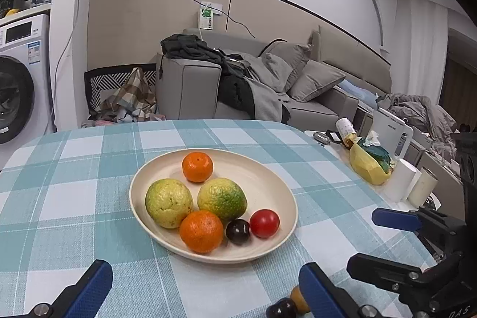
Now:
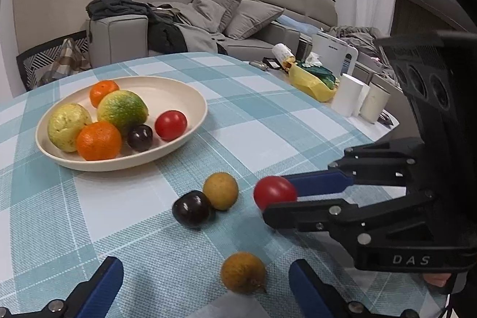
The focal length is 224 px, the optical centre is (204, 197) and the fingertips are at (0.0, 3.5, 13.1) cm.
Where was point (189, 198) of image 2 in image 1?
[282, 305]
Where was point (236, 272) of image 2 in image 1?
out of view
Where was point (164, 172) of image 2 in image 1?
[256, 269]
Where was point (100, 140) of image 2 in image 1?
[207, 233]
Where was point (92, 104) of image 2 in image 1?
[185, 175]
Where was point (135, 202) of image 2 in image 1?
[231, 296]
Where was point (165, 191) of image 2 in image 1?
[256, 288]
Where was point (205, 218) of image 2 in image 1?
out of view
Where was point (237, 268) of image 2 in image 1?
out of view
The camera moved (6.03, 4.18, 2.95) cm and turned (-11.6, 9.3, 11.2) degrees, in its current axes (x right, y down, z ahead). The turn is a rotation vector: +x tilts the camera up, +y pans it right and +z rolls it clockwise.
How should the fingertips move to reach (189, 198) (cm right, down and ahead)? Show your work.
Same point in image 1: (282, 305)
Lens distortion: too large to triangulate
Depth by eye ≈ 15.0 cm
Right of the camera = (x − centre x) × depth / focal length = (189 − 204) × 15.0 / 224 = -1.0 cm
Down from the camera = (y − centre y) × depth / focal length = (198 − 197) × 15.0 / 224 = 0.1 cm
From the fingertips = (right, down, depth) − fingertips = (-1.0, 0.1, 15.0) − (0.0, 3.5, 13.1) = (-1.0, -3.4, 1.9) cm
Between the fingers? no
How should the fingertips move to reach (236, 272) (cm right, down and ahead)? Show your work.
Same point in image 1: out of view, so can't triangulate
Depth by eye ≈ 11.9 cm
Right of the camera ≈ 1.8 cm
Down from the camera ≈ 4.2 cm
From the fingertips = (right, down, depth) − fingertips = (1.8, 4.2, 11.9) − (0.0, 3.5, 13.1) = (1.8, 0.7, -1.2) cm
Between the fingers? yes
